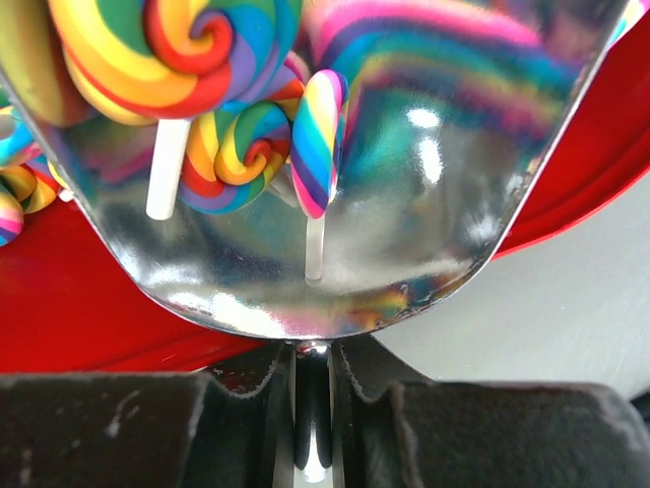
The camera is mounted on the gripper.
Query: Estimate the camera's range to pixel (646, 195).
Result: 21 cm
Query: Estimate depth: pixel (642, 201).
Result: 21 cm
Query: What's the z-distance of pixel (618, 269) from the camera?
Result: 24 cm
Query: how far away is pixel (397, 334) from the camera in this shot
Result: 18 cm
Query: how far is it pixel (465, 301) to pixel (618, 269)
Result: 12 cm
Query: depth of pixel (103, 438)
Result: 3 cm
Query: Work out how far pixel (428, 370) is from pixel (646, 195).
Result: 15 cm
